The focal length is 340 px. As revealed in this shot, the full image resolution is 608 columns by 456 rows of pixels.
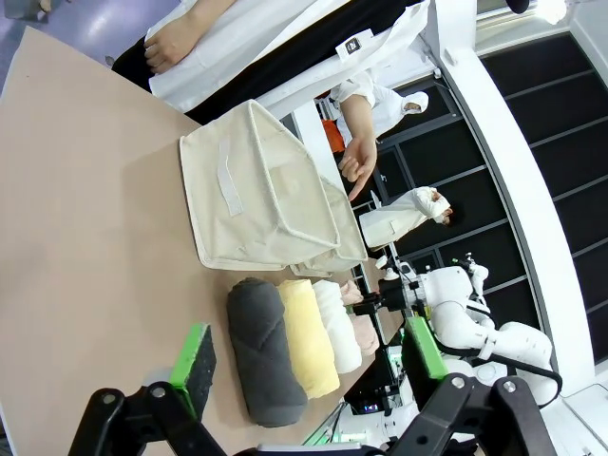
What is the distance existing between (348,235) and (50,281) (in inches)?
32.87

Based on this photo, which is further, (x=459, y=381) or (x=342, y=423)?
(x=342, y=423)

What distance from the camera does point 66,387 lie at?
21.9 centimetres

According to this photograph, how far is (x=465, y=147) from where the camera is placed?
3883 mm

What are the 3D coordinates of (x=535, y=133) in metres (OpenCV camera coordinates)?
(2.810, -1.217, 3.410)

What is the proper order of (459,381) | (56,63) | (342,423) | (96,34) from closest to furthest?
1. (459,381)
2. (56,63)
3. (342,423)
4. (96,34)

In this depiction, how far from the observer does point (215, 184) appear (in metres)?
0.47

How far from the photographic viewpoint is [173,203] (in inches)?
17.94

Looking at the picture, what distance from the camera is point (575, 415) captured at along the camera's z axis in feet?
7.61

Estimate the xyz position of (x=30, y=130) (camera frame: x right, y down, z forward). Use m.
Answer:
(-0.275, -0.104, 0.257)

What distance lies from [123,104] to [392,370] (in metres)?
2.10

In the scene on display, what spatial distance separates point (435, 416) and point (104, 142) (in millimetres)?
424

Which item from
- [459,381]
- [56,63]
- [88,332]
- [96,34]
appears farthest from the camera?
[96,34]

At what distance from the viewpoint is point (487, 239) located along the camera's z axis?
387.6 cm

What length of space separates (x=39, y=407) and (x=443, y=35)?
4.49 meters

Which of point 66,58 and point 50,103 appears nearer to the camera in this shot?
point 50,103

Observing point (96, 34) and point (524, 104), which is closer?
point (96, 34)

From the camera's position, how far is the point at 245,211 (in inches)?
17.71

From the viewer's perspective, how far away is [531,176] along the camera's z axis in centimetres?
341.9

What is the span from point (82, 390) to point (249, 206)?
0.985ft

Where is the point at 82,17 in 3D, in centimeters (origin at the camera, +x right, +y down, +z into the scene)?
(-112.4, -109.3, 123.1)

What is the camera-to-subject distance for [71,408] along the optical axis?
213 mm

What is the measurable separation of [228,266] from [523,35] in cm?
491.0
